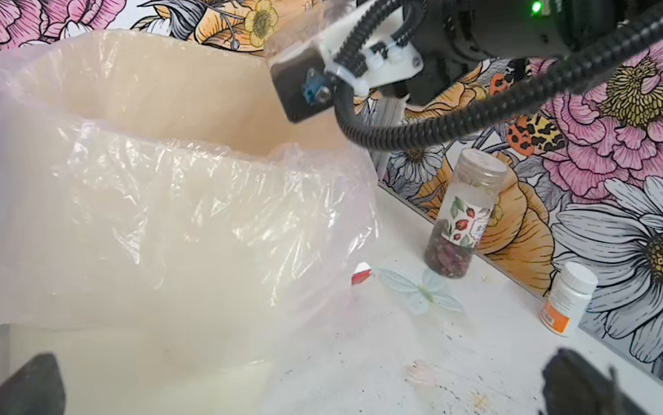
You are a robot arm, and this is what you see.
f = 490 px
At what distance from the camera does the spot at column 230, row 246 appear (centimetres)? Round it. Answer: 25 cm.
What depth does the camera see the spot at column 509, row 276 at (centimetres)? Round it. Answer: 82 cm.
How far into the scene is the spot at column 459, row 216, counting from the camera (centimetres)? Round it. Answer: 70 cm.
Is the spot at column 507, row 19 or the spot at column 252, row 37 the nearer one? Answer: The spot at column 507, row 19.
